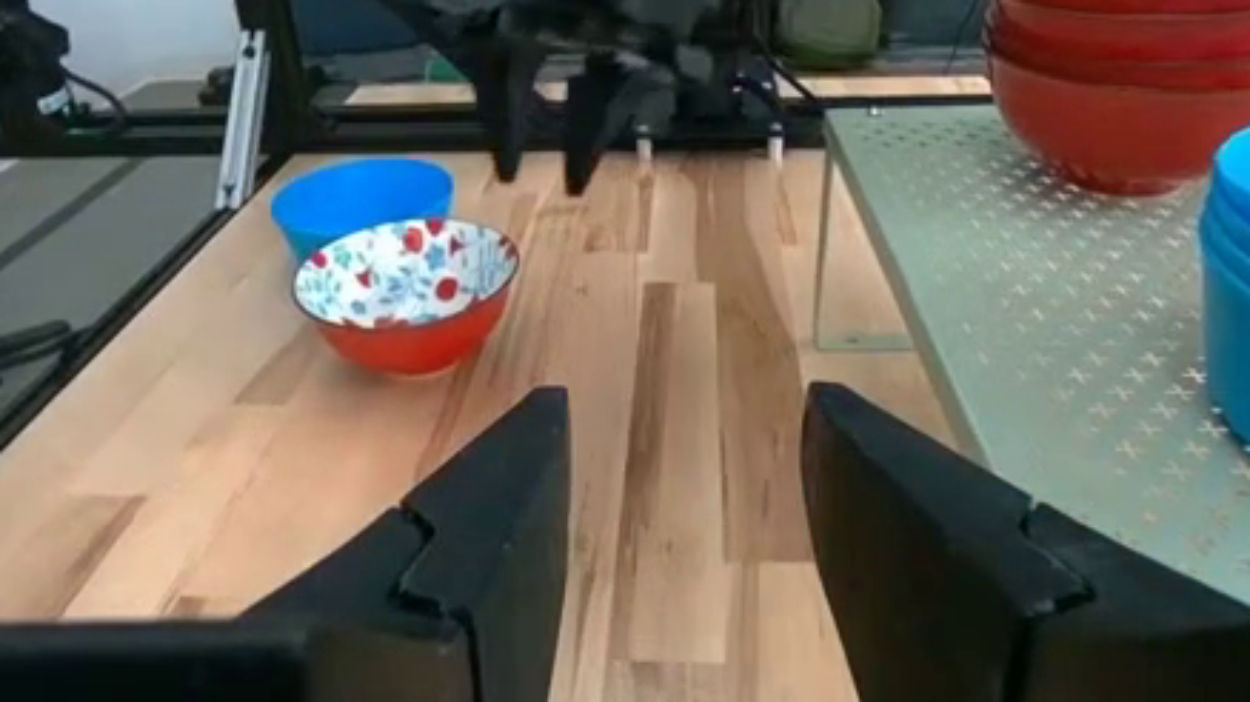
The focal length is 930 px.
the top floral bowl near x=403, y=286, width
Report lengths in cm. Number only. 11
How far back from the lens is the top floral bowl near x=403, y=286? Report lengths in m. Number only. 0.55
